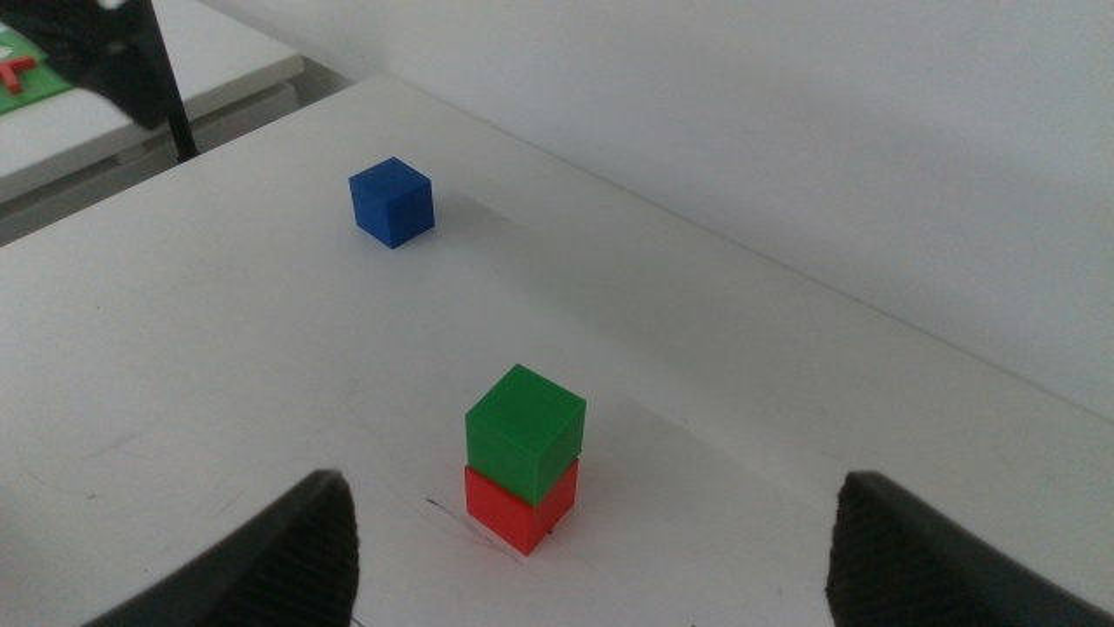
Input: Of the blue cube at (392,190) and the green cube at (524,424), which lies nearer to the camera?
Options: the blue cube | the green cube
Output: the green cube
